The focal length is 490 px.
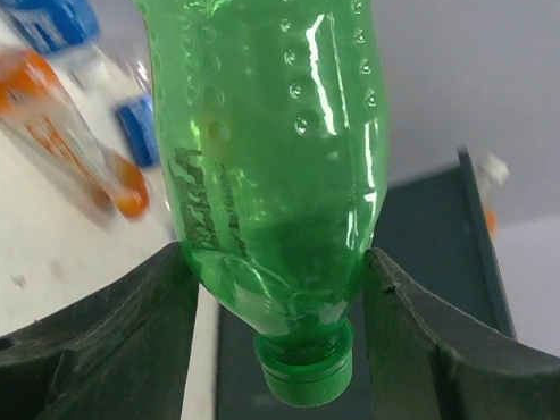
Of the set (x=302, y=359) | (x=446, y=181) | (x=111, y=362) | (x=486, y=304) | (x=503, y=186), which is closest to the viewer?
(x=111, y=362)

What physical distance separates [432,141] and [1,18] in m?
0.542

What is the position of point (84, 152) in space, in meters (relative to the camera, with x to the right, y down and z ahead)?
(-0.166, -0.049, 0.422)

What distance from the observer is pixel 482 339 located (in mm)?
78

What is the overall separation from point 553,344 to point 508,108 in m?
0.437

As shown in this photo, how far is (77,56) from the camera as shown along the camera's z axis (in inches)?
19.29

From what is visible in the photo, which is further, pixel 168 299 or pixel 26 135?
pixel 26 135

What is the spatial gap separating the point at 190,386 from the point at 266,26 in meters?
0.520

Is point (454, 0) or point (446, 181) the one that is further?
point (446, 181)

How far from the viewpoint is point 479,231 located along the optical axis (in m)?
0.500

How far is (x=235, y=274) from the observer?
4.74 inches

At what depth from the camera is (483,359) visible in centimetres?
6.6

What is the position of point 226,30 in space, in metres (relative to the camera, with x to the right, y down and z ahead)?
(-0.011, -0.038, 0.104)

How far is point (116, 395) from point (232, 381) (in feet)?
1.729

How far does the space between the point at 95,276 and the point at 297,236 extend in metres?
0.400

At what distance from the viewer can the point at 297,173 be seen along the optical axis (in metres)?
0.110

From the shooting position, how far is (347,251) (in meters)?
0.120

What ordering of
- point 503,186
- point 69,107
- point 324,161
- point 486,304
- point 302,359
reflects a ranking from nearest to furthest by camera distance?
point 324,161 → point 302,359 → point 69,107 → point 486,304 → point 503,186

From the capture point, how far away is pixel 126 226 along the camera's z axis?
1.717 ft

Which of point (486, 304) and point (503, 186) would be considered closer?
point (486, 304)

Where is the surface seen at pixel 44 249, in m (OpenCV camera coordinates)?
(-0.200, 0.033, 0.423)

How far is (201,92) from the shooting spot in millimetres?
107

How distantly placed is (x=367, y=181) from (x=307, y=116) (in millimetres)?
23
